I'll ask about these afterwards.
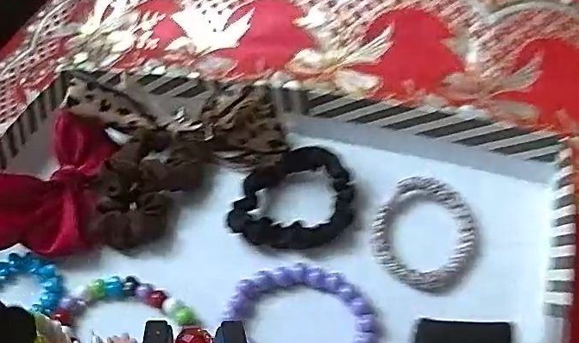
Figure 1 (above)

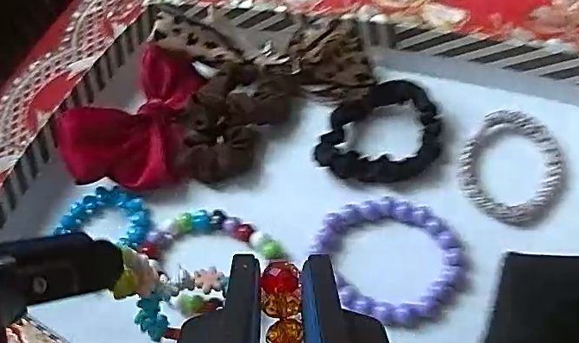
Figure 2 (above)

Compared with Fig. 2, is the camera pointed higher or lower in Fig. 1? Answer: higher
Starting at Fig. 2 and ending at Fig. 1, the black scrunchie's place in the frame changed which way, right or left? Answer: left
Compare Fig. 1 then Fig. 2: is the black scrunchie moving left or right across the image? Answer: right
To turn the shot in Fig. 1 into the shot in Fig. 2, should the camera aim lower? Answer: yes
